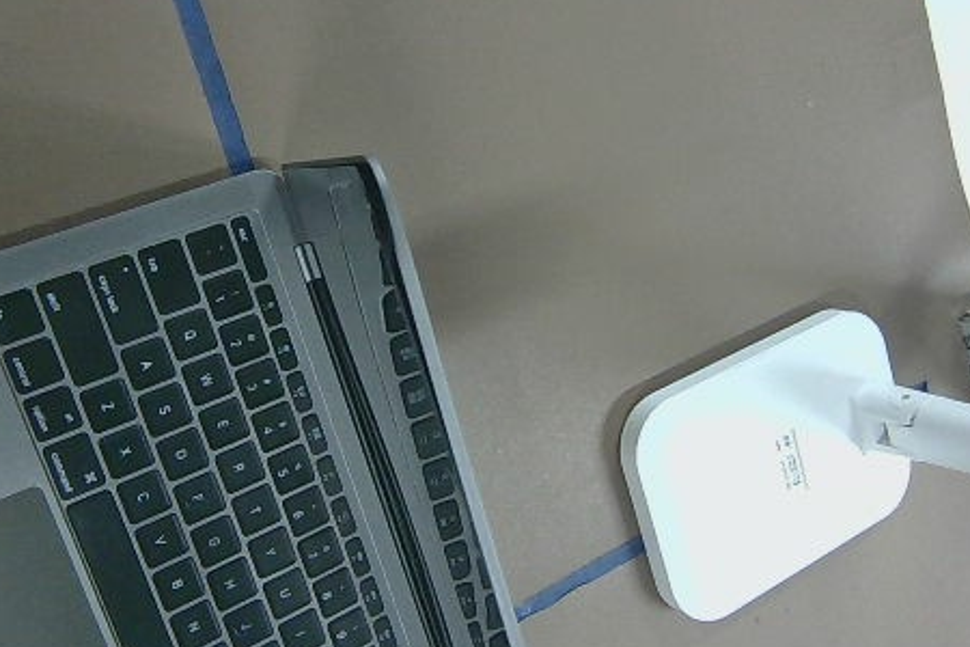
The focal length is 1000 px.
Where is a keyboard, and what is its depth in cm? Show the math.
Pixel: (149, 361)
Edges: (97, 591), (346, 498)
Size in the image = √((346 − 97)² + (591 − 498)²) = 266 px
True size ≈ 10.2 cm
Distance from the camera = focal length × true size / size in the image = 1000 × 10.2 / 266 = 38.3 cm
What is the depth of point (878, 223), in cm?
56.7
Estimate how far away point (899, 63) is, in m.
0.569
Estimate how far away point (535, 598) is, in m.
0.477
